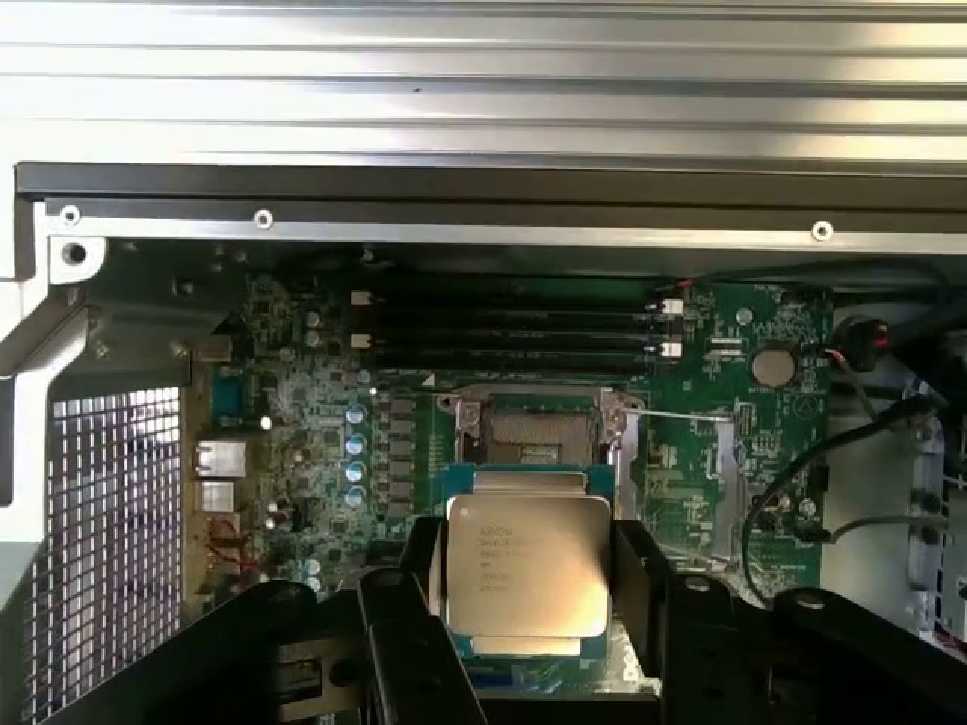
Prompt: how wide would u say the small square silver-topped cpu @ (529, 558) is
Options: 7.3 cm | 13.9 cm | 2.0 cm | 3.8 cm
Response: 3.8 cm

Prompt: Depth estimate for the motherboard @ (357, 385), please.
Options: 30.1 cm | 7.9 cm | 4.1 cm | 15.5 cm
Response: 30.1 cm

